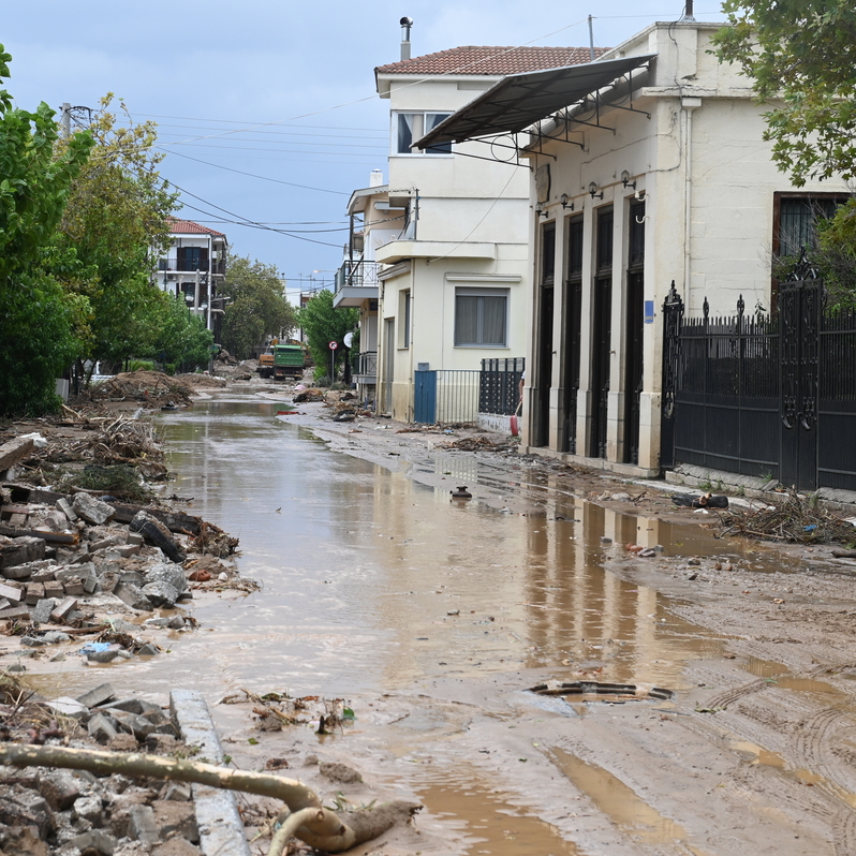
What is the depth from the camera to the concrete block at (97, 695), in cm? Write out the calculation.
Opposite edges: (78, 701), (111, 684)
Physical span across the line of sight ≈ 18.6 cm
Span in the image = √((111 - 78)² + (701 - 684)²) = 37 px
Focal length ≈ 1170 px
Distance from the camera = focal length · physical span / span in the image = 1170 · 18.6 / 37 = 588.2 cm
